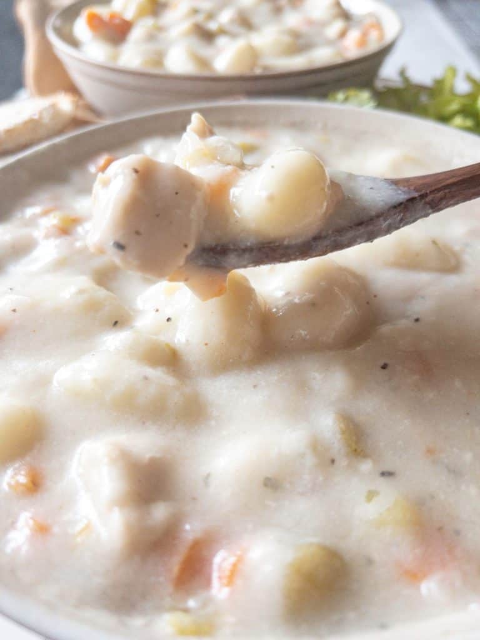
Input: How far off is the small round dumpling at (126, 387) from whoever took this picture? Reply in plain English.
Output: Roughly 25.4 centimetres from the viewpoint.
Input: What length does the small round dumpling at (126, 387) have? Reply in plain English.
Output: My estimate is 3.2 centimetres.
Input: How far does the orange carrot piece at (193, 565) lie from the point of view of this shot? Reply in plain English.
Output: About 22.7 centimetres.
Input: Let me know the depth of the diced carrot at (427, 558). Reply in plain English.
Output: Around 22.8 centimetres.
